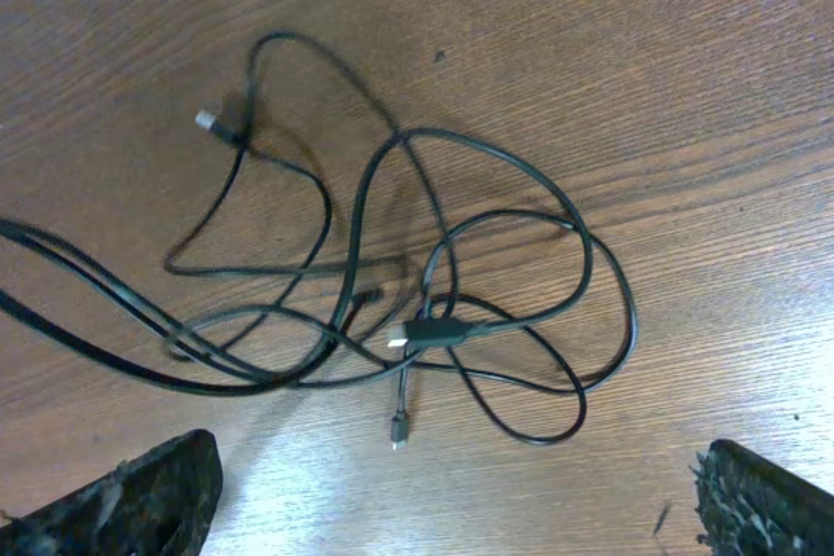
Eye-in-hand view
With respect to the gripper tips, the lateral displacement of the small plug near (399,423) is four centimetres to the left.
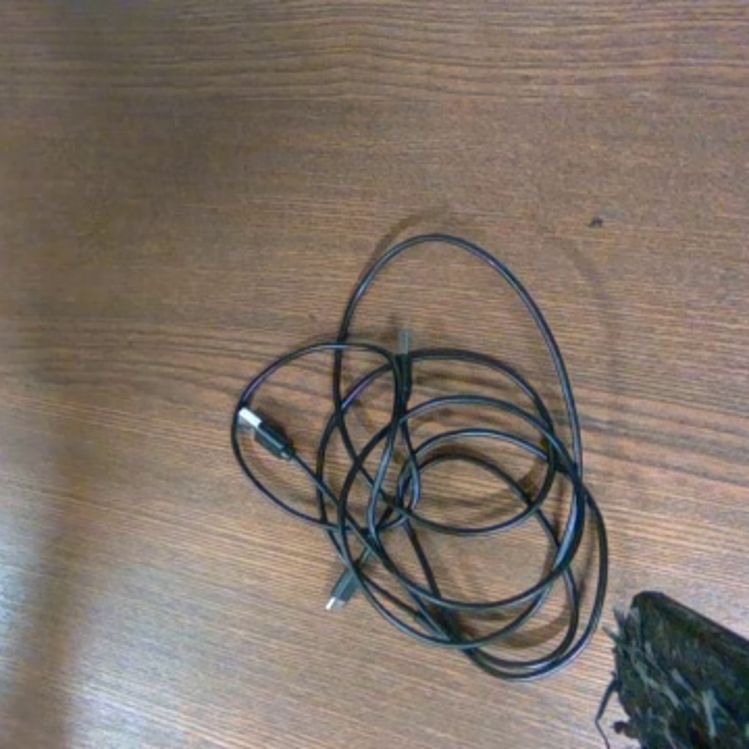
With respect to the gripper tips, the lateral displacement of the small plug near (269,433) is two centimetres to the left.
